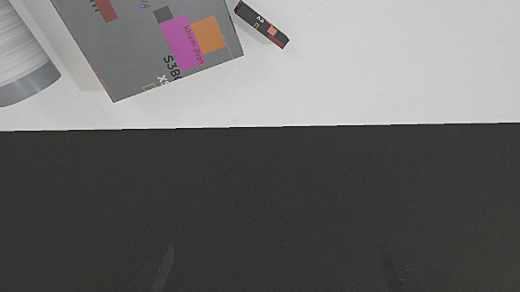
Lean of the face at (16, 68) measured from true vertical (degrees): 56
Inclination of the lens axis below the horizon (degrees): 59
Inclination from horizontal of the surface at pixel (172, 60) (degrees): 0
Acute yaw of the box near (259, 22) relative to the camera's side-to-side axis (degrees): 37
